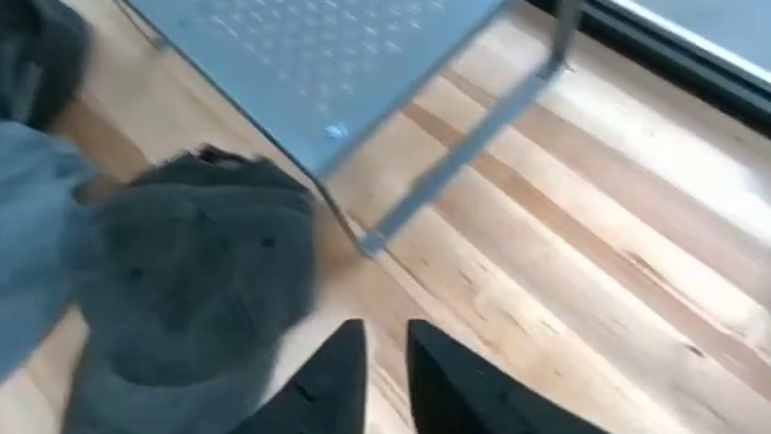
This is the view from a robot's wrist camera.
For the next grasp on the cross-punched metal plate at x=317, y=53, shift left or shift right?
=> Left, I think.
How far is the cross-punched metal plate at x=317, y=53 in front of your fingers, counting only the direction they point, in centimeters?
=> Approximately 17.9 centimeters.
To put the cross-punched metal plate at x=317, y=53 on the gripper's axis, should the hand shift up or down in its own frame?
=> The gripper should go up.
